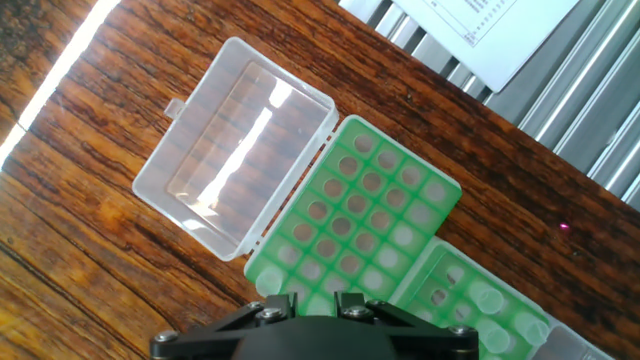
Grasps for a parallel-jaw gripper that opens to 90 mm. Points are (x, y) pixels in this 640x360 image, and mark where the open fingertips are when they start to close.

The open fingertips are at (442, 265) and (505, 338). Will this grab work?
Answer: No

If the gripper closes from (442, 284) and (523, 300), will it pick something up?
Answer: Yes

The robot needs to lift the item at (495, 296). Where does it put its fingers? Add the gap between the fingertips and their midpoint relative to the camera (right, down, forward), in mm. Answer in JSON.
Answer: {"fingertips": [[453, 289], [511, 300]], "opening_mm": 36, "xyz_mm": [97, 73, 277]}

